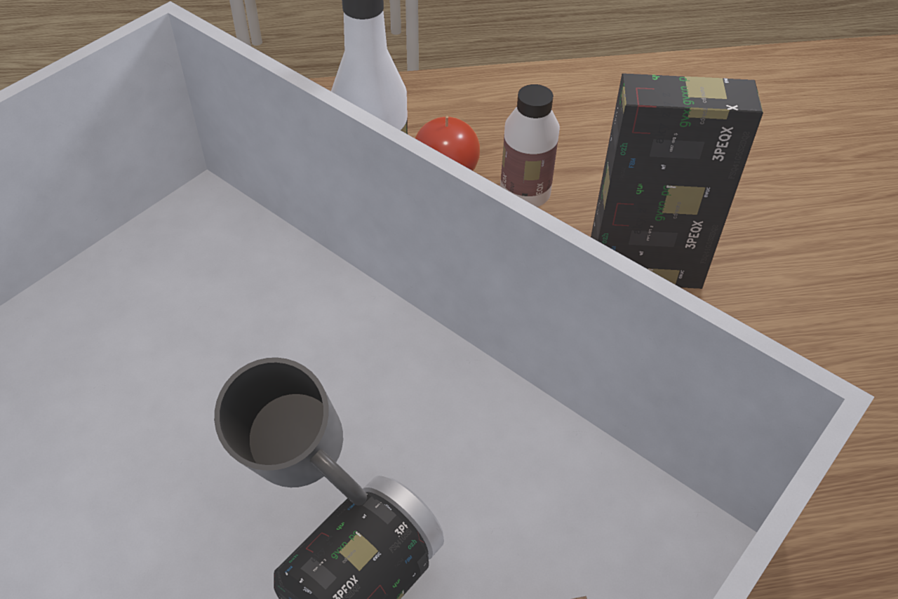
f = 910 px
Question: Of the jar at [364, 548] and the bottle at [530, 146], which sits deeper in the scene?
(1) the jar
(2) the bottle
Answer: (2) the bottle

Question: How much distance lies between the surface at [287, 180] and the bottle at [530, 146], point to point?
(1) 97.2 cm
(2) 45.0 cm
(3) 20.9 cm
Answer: (3) 20.9 cm

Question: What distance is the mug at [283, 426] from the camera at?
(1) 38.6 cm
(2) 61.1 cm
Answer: (2) 61.1 cm

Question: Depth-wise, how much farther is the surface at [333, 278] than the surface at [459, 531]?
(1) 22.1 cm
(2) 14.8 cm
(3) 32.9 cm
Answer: (2) 14.8 cm

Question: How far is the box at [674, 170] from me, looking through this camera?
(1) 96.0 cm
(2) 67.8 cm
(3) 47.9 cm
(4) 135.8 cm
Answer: (2) 67.8 cm

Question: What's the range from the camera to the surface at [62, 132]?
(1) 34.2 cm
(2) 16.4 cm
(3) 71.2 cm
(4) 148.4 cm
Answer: (3) 71.2 cm

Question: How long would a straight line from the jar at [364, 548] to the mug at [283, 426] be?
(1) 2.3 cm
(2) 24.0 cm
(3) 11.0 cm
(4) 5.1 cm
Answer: (3) 11.0 cm

